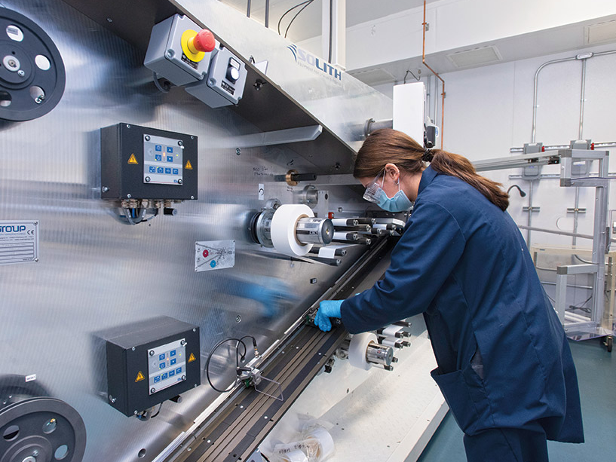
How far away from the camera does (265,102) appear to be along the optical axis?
3.60ft

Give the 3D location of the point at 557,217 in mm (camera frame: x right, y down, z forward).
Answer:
(2362, -129, 3846)

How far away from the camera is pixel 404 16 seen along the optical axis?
3654 mm

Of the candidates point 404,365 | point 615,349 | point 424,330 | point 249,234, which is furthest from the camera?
point 615,349

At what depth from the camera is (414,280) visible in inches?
41.3

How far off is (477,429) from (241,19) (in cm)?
127

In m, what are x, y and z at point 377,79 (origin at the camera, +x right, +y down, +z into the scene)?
(0.77, -1.73, 4.35)

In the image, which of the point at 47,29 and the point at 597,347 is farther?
the point at 597,347

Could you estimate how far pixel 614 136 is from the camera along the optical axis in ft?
11.8

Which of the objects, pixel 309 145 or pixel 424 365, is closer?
pixel 309 145

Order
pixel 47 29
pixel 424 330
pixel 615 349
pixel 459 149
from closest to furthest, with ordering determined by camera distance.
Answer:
pixel 47 29
pixel 424 330
pixel 615 349
pixel 459 149

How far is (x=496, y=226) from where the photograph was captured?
109 cm

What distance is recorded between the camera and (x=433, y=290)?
1066 millimetres

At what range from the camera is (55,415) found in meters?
0.73

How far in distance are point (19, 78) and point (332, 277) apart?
132 centimetres

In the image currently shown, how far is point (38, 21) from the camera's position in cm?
73

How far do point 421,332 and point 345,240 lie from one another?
1.66 meters

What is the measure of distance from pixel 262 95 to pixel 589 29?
3396mm

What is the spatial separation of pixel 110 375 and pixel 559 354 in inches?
47.3

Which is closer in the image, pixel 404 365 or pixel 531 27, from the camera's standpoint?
pixel 404 365

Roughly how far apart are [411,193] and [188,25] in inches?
34.4

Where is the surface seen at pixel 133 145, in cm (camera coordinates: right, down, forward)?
(-41, -20, 82)

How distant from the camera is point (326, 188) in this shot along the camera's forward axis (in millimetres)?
1622
